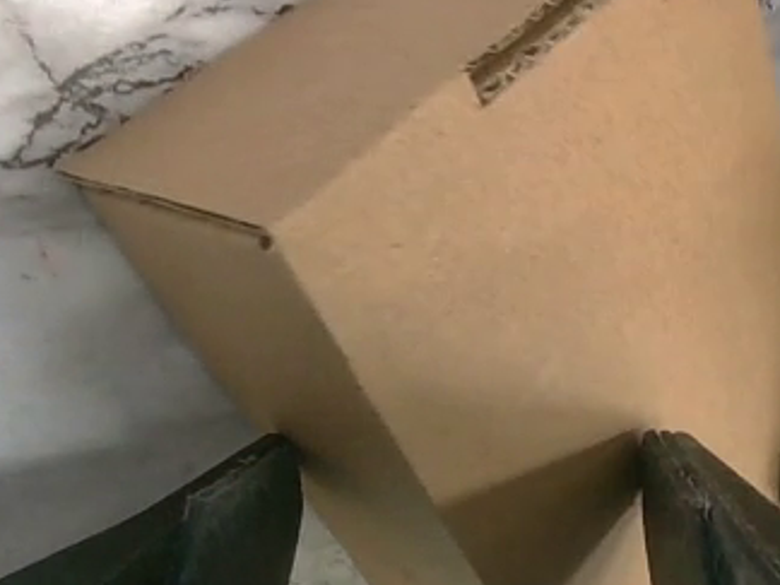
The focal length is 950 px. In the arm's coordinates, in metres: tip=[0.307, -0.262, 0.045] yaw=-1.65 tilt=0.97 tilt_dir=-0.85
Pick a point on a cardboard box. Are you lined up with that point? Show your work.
Cardboard box: at (465, 225)
Going straight down, the gripper lands at: (468, 452)
Gap right in the image ≈ -0.020 m
Gap up in the image ≈ 0.040 m
Image right, in the arm's axes = (cos(yaw), sin(yaw)) = (cos(-1.65), sin(-1.65)) = (-0.079, -0.997)
Image up, in the arm's axes = (-sin(yaw), cos(yaw)) = (0.997, -0.079)
Move = gap right · image right + gap up · image up = -0.020 · (-0.079, -0.997) + 0.040 · (0.997, -0.079) = (0.041, 0.017) m
New position = tip + move = (0.307, -0.262) + (0.041, 0.017) = (0.348, -0.245) m
Distance to move = √(0.041² + 0.017²) = 0.044 m
Lined up (within 0.02 m)? 0.044 ≥ 0.02, so no
